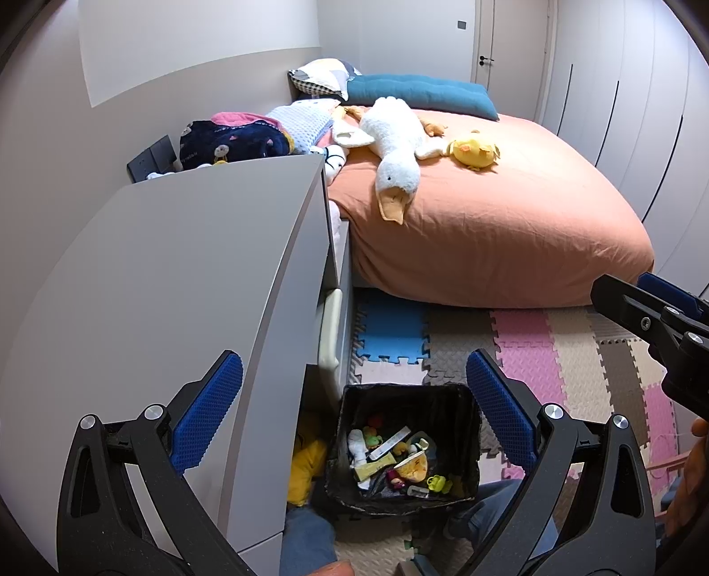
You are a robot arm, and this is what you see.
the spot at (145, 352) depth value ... 18.0 centimetres.
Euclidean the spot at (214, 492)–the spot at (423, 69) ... 311.9 centimetres.
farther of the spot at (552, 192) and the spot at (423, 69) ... The spot at (423, 69).
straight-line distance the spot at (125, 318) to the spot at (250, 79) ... 123.2 centimetres.
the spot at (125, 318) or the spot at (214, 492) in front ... The spot at (214, 492).
